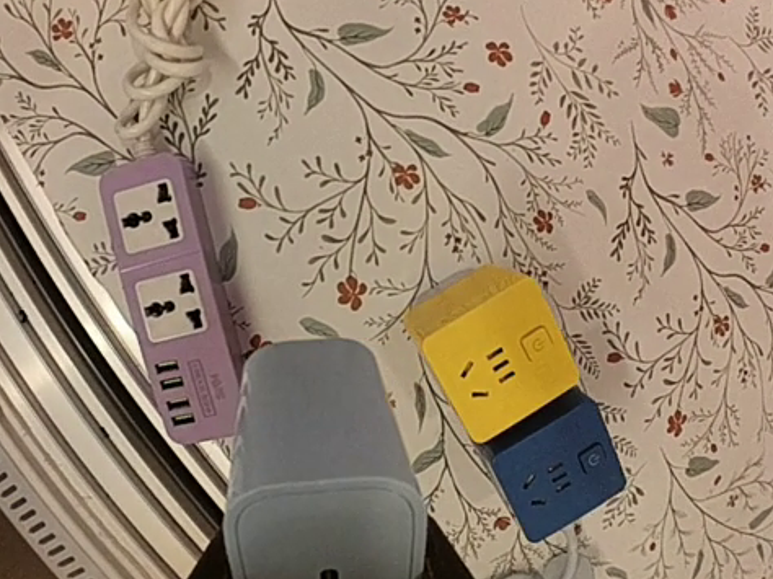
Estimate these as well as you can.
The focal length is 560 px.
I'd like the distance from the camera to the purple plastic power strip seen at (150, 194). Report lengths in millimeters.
about 285 mm
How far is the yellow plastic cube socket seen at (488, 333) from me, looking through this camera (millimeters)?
about 233 mm
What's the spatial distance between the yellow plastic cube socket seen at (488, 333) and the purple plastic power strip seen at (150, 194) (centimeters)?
about 18.3 cm
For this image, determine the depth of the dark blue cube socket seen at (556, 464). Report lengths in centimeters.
about 23.7 cm
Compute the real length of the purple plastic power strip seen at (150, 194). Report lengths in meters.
about 0.156 m
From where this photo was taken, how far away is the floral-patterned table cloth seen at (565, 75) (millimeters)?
about 310 mm
